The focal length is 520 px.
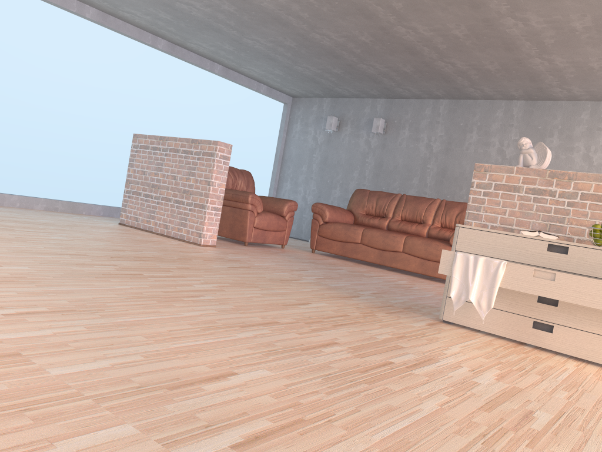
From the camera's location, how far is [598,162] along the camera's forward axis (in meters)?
6.39

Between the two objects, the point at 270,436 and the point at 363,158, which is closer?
the point at 270,436

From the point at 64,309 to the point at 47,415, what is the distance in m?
0.95

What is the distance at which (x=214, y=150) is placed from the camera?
16.9 feet

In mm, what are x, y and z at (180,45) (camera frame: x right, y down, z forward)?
(-1655, -2488, 7176)

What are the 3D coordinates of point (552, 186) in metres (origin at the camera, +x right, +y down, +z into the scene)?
(1.59, -0.25, 3.30)

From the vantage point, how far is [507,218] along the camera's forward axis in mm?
3450

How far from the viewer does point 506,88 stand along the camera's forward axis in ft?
21.6

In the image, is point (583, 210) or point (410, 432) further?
point (583, 210)

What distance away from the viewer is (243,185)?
674cm

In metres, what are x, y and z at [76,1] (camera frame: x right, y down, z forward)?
(-2.60, -2.60, 6.04)

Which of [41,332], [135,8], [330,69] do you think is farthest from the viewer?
[330,69]

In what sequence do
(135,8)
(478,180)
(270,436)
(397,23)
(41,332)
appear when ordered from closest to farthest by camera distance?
(270,436) → (41,332) → (478,180) → (397,23) → (135,8)

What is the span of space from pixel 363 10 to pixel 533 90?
2784 millimetres

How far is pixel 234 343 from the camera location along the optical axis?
1958mm

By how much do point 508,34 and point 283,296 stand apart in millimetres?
3468

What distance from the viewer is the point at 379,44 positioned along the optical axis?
5753mm

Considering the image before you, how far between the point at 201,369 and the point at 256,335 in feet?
1.73

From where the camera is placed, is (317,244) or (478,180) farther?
(317,244)

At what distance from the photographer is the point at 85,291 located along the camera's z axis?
7.84 feet

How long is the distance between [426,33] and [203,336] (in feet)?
14.1

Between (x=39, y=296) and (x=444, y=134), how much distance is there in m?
6.50

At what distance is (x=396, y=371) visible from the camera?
1.97m
